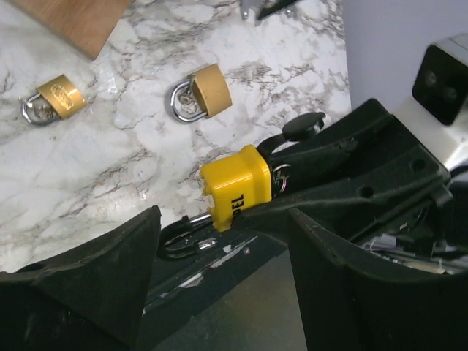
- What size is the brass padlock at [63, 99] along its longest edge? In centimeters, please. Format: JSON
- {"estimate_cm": 5.8}
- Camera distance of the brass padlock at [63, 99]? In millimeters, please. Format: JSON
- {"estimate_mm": 292}
